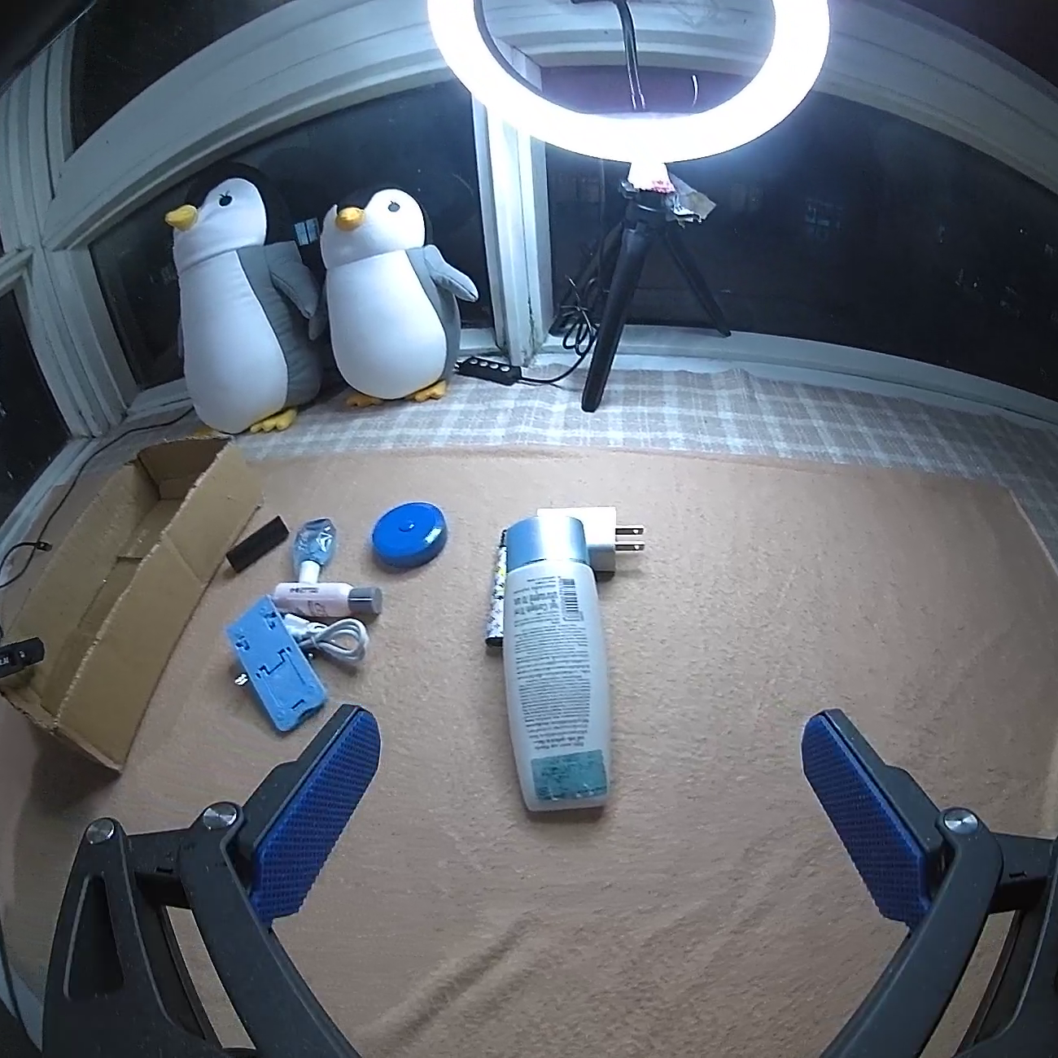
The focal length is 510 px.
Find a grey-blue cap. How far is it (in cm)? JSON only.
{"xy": [547, 543], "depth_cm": 25.6}
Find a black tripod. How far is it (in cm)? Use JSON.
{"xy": [632, 255], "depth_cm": 34.5}
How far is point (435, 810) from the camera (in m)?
0.206
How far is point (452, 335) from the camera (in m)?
0.421
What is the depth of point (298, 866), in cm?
6.7
